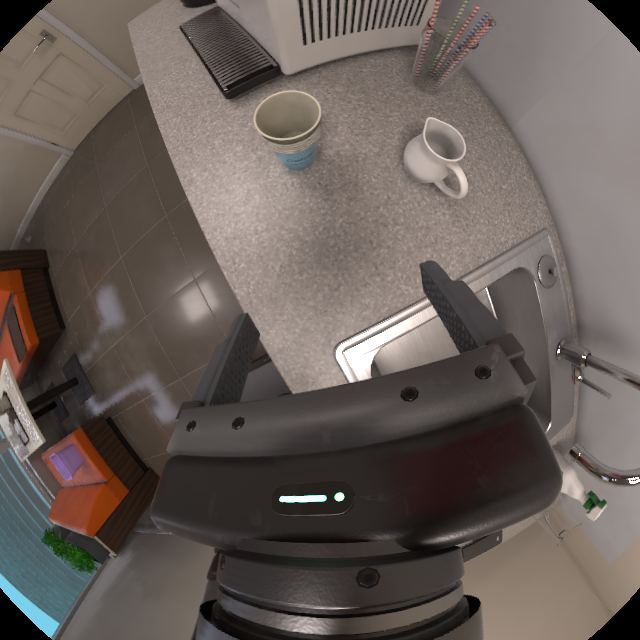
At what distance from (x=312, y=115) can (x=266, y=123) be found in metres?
0.06

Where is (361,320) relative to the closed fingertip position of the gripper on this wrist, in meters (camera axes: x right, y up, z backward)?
(0.055, -0.013, -0.225)

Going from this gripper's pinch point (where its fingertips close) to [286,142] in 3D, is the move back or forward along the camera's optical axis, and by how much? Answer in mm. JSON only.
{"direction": "forward", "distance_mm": 82}

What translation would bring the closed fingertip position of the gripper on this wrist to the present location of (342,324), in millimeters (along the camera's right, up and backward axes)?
(26, -19, -227)

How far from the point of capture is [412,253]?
0.36 m

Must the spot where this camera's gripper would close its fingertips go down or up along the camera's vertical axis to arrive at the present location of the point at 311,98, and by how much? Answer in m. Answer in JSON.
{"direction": "up", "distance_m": 0.246}

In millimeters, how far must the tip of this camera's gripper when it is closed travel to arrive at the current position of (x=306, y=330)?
233

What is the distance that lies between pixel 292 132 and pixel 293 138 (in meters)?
0.11

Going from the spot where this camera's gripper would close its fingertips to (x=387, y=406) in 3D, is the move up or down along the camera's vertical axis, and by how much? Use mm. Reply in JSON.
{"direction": "down", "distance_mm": 33}

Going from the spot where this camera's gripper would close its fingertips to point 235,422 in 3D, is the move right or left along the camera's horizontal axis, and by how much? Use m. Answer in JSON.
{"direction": "left", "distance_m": 0.034}

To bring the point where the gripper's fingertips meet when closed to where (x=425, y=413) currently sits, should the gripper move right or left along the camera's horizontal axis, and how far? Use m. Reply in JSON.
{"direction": "right", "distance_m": 0.016}

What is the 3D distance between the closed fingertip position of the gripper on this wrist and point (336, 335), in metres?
0.23

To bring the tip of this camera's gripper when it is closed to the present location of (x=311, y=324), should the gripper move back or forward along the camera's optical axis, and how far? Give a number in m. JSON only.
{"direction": "forward", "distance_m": 0.228}

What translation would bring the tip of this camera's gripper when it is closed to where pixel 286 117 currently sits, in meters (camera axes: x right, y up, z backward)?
(-0.054, 0.262, -0.107)

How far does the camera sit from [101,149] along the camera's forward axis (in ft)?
3.62

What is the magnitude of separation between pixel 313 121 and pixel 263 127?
66 mm

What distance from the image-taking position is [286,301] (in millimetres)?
377

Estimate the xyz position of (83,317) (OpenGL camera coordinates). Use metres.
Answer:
(-1.851, 0.020, -1.351)

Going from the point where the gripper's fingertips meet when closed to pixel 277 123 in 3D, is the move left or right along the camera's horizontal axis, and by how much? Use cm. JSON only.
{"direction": "left", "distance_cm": 6.6}

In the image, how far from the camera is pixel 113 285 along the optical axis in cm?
130.1
